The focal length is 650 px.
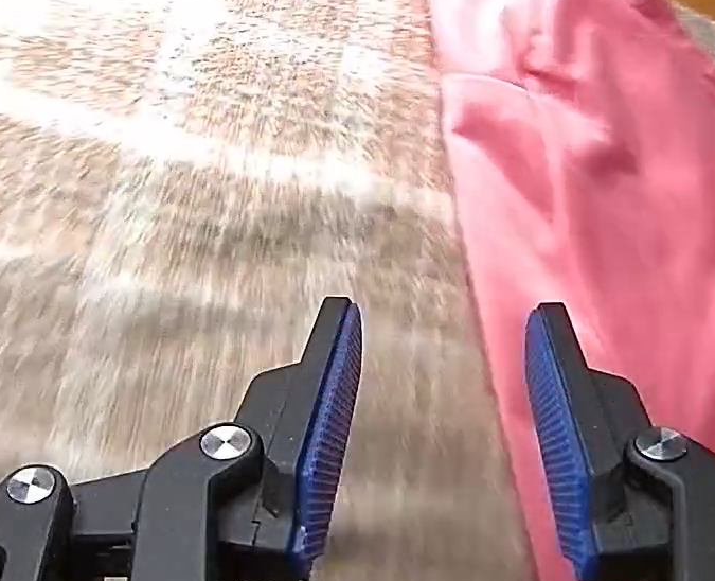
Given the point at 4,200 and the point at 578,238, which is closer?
the point at 4,200

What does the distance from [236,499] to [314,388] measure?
0.074ft

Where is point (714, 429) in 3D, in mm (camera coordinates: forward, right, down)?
(156, 95, 42)

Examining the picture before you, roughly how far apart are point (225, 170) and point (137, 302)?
3.7 cm

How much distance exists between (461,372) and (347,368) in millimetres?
54

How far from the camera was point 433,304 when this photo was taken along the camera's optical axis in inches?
6.14

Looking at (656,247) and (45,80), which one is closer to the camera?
(45,80)

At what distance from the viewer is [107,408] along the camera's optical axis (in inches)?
5.07

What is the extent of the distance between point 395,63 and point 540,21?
43mm

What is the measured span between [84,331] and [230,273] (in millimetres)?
35

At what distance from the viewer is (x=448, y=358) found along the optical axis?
15.4 centimetres

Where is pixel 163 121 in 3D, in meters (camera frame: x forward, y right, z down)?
(0.145, -0.046, -0.038)

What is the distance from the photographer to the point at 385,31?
0.169 metres

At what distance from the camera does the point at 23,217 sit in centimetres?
13.1

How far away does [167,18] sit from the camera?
0.150 m

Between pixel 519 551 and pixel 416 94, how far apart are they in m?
0.122

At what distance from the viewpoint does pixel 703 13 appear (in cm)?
22.2

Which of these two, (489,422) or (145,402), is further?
(489,422)

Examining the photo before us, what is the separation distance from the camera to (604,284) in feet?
0.513

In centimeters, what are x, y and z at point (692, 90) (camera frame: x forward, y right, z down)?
(18.2, 10.8, -6.1)

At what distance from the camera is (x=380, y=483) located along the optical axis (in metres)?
0.143
